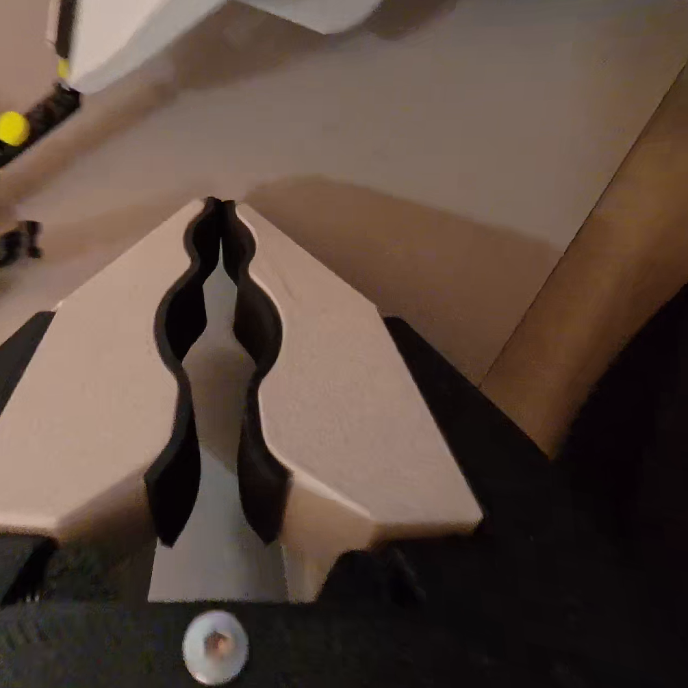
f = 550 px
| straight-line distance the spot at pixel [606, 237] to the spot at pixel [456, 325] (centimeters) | 5.5 |
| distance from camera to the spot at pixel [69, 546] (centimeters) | 6.1 |
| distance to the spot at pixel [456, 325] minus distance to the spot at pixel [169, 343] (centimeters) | 8.6 |
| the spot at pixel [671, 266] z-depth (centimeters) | 19.2 |
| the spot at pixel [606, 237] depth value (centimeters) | 18.8 |
